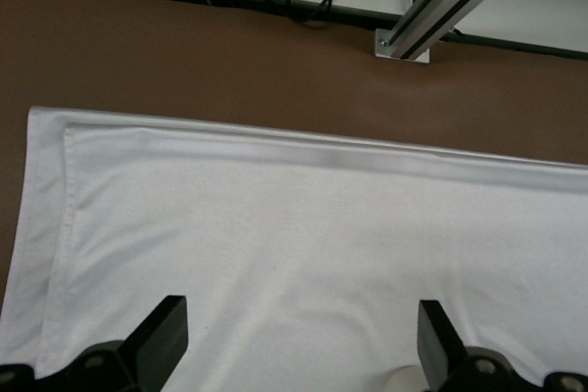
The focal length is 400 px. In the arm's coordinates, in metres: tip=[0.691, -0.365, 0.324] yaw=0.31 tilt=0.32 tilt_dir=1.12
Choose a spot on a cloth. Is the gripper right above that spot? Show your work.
Cloth: pixel (304, 224)
Going straight down, the gripper lands at: (262, 258)
Error right in the picture ≈ 0.051 m
Error up in the picture ≈ 0.038 m
Picture right, in the arm's axes = (cos(yaw), sin(yaw)) = (cos(0.31), sin(0.31)) = (0.952, 0.305)
Picture up, in the arm's axes = (-sin(yaw), cos(yaw)) = (-0.305, 0.952)
Move = error right · picture right + error up · picture up = 0.051 · (0.952, 0.305) + 0.038 · (-0.305, 0.952) = (0.037, 0.052) m
Goal = tip + move = (0.691, -0.365) + (0.037, 0.052) = (0.728, -0.313) m
Length of the move = √(0.037² + 0.052²) = 0.064 m
Lined up (within 0.02 m)? 0.064 ≥ 0.02, so no
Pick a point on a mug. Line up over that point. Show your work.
Mug: pixel (401, 389)
Going straight down, the gripper lands at: (262, 258)
Error right in the picture ≈ 0.164 m
Error up in the picture ≈ -0.161 m
Picture right, in the arm's axes = (cos(yaw), sin(yaw)) = (cos(0.31), sin(0.31)) = (0.952, 0.305)
Picture up, in the arm's axes = (-sin(yaw), cos(yaw)) = (-0.305, 0.952)
Move = error right · picture right + error up · picture up = 0.164 · (0.952, 0.305) + (-0.161) · (-0.305, 0.952) = (0.205, -0.103) m
Goal = tip + move = (0.691, -0.365) + (0.205, -0.103) = (0.896, -0.468) m
Length of the move = √(0.205² + (-0.103)²) = 0.229 m
Lined up before moving (within 0.02 m)? 0.229 ≥ 0.02, so no
